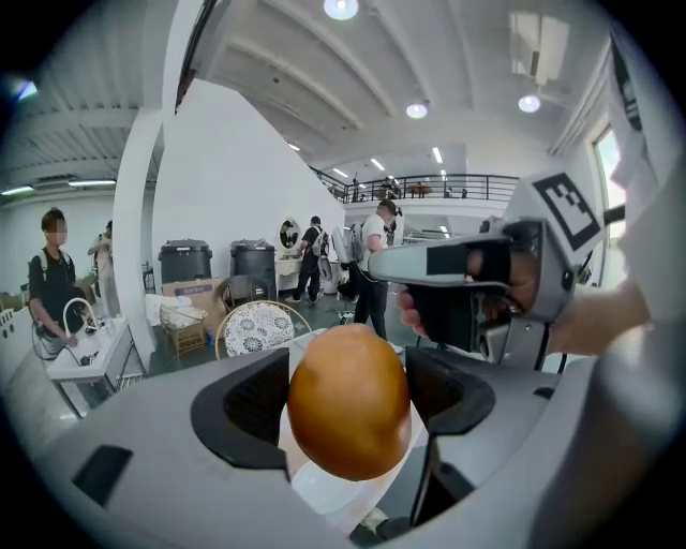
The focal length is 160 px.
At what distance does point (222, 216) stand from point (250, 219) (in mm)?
451

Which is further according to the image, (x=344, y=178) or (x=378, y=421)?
(x=344, y=178)

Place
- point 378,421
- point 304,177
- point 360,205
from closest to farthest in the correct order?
point 378,421
point 304,177
point 360,205

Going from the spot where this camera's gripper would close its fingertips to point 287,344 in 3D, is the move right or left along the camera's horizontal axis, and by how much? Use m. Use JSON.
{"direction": "left", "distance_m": 0.256}

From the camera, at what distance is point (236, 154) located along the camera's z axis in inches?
74.25

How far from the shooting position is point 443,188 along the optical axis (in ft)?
15.834

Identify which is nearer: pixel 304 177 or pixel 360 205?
pixel 304 177

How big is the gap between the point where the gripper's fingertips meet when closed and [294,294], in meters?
2.850

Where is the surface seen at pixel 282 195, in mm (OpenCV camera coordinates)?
(-1172, -1419, 2717)

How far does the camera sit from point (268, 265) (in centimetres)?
201.9

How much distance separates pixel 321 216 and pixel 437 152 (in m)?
5.705

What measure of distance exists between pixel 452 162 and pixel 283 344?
8277mm

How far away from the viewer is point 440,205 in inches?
170.65

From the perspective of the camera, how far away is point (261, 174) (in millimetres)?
2299

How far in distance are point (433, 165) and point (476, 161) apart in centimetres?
269.3

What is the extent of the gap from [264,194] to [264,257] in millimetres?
1290

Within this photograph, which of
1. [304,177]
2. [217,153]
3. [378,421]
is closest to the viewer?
[378,421]

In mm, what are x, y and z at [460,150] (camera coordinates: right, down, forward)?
(4233, -4522, 4407)

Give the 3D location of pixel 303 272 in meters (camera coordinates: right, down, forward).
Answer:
(-0.703, 0.007, 2.655)

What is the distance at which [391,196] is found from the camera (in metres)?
5.843

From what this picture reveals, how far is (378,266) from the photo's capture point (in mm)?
133

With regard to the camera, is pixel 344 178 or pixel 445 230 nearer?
pixel 445 230

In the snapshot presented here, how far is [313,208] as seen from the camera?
337.1cm

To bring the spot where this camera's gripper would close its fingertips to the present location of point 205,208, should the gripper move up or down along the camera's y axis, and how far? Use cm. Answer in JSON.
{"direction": "up", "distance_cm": 95.9}

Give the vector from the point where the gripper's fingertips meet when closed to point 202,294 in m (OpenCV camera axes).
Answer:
(-1.435, 0.164, 1.181)

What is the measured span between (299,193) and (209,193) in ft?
5.462

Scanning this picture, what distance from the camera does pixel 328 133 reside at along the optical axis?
18.621ft
